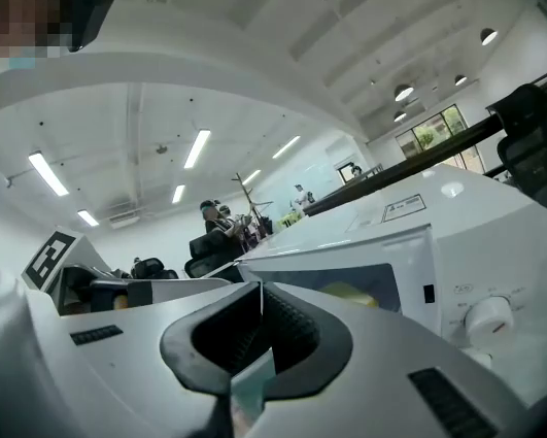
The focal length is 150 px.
Which is the more distant of the surface at (247, 140) and the surface at (151, 80)? Reply in plain English. Farther: the surface at (247, 140)
Figure out whether the surface at (135, 145) or the surface at (157, 106) is nearer the camera. Reply in plain English. The surface at (157, 106) sits closer.
Need depth of the surface at (154, 158) from the camera. Reply in plain English. It's 279 centimetres away.
